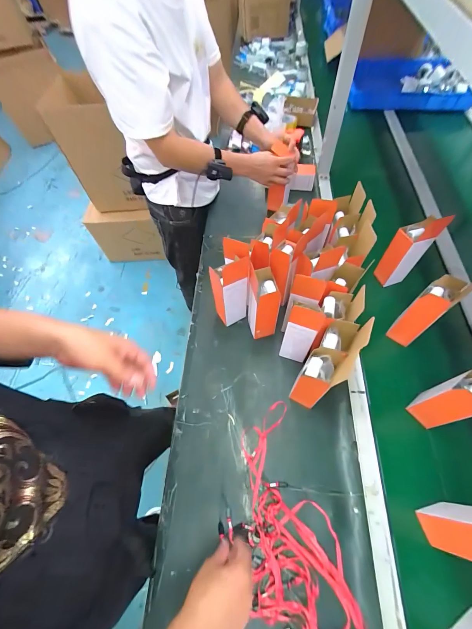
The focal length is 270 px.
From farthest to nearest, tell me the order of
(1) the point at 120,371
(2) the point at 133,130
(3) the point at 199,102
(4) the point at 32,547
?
(3) the point at 199,102
(2) the point at 133,130
(1) the point at 120,371
(4) the point at 32,547

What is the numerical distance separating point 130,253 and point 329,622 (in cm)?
188.7

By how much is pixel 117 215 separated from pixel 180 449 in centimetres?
149.1

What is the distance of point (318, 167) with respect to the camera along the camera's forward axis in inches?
42.20

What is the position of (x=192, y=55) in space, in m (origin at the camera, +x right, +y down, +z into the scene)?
(-0.104, -0.619, 0.677)

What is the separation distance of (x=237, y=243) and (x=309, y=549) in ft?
2.00

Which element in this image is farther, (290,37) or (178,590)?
(290,37)

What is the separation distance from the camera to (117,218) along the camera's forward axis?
1644mm

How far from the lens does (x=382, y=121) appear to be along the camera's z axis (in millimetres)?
1113

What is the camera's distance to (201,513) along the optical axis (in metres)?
0.53

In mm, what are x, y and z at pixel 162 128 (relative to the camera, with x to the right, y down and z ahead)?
(-164, -419, 632)

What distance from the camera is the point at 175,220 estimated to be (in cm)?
95.0

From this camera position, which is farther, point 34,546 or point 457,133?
point 457,133

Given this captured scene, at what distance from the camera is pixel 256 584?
46.8 centimetres

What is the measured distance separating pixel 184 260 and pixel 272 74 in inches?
39.44

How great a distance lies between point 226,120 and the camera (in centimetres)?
100.0

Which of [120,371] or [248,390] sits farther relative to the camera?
[248,390]

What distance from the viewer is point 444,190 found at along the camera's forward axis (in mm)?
1231

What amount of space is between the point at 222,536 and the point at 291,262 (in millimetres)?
578

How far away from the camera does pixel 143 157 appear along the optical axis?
800 millimetres

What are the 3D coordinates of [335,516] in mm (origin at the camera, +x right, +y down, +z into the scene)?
(195, 397, 517)

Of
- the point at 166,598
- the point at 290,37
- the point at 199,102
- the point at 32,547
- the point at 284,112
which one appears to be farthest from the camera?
the point at 290,37

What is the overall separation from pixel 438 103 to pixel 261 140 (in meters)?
0.82
